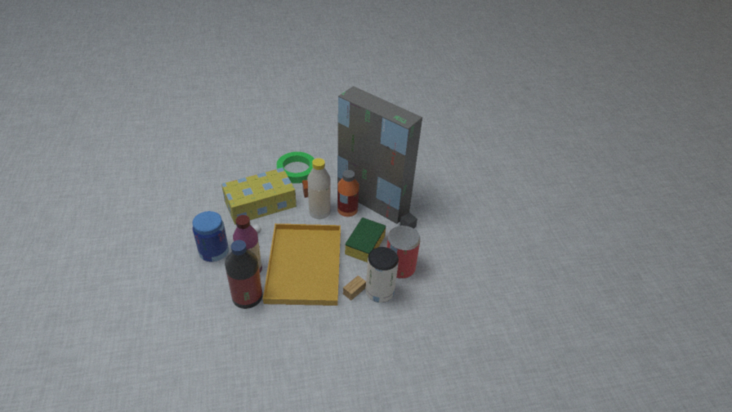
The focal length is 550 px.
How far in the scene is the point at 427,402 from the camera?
106.4cm

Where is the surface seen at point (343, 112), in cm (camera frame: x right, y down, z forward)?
(-5.4, -22.3, 130.0)

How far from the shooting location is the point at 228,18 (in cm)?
220.0

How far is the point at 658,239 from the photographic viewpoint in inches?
55.52

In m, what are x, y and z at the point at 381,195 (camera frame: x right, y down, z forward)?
(0.038, -0.026, 1.385)

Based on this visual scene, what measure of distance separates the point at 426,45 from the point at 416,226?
982mm

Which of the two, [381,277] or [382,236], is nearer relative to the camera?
[381,277]

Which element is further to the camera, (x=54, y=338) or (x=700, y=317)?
(x=700, y=317)

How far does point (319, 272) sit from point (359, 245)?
0.373 ft

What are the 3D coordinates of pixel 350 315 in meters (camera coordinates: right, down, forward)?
(-0.035, 0.241, 1.202)

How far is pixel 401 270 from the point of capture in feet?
4.123

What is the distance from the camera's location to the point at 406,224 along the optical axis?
1.380m

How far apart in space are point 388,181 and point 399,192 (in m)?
0.038

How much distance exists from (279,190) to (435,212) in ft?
1.348

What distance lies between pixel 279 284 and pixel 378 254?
0.250 metres

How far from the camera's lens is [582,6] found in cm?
243.7

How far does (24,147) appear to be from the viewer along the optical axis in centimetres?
156.4

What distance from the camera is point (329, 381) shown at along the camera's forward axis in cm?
108.7

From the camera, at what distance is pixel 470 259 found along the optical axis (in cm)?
133.4

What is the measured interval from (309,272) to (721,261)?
3.371ft

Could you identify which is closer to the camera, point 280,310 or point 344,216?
point 280,310
